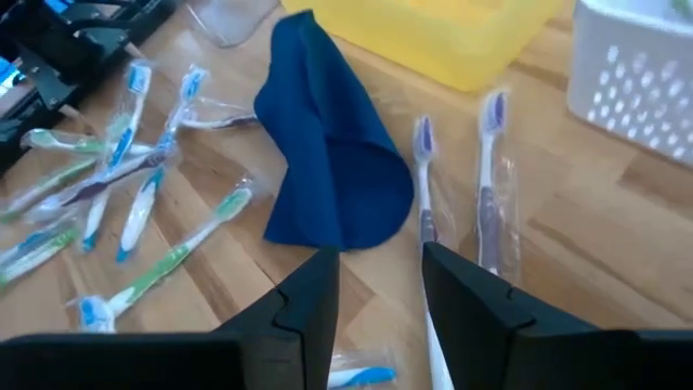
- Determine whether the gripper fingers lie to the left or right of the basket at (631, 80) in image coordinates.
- left
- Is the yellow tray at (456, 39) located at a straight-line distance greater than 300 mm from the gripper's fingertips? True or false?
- false
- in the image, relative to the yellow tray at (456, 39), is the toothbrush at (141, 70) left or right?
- left
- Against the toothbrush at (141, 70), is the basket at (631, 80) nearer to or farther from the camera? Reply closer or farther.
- closer
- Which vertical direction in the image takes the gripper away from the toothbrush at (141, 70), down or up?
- down
